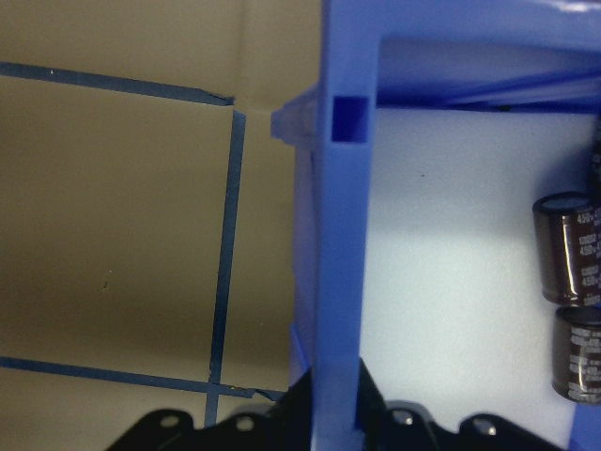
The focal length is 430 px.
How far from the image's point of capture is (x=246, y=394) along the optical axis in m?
0.376

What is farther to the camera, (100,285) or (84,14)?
(100,285)

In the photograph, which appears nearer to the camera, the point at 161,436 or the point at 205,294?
the point at 161,436

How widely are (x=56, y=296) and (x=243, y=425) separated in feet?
1.029

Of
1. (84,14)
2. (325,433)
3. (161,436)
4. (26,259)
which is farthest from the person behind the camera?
(26,259)

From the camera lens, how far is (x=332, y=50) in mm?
110

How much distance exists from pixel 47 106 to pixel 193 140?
0.369 feet

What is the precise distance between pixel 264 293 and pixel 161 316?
3.45 inches

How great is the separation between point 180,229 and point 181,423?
25.4 cm

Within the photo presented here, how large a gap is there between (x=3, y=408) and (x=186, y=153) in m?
0.279

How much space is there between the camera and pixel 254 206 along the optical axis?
0.345 metres

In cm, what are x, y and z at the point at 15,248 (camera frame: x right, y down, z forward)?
(-23.3, 1.9, 34.9)

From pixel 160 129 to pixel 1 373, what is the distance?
25.3 cm

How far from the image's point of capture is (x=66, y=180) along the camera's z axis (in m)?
0.339

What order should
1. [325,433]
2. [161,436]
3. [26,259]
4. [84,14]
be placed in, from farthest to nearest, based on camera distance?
[26,259], [84,14], [325,433], [161,436]

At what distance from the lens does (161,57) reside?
12.70 inches

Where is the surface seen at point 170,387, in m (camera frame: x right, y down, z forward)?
(-0.115, 0.140, 0.374)

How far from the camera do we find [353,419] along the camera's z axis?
12.8cm

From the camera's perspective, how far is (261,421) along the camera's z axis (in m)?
0.111

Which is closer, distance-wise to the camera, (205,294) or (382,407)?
(382,407)

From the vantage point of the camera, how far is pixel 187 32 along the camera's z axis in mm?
320

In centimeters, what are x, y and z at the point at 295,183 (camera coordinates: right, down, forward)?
(-0.7, -3.2, 33.8)

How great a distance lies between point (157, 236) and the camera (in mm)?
349
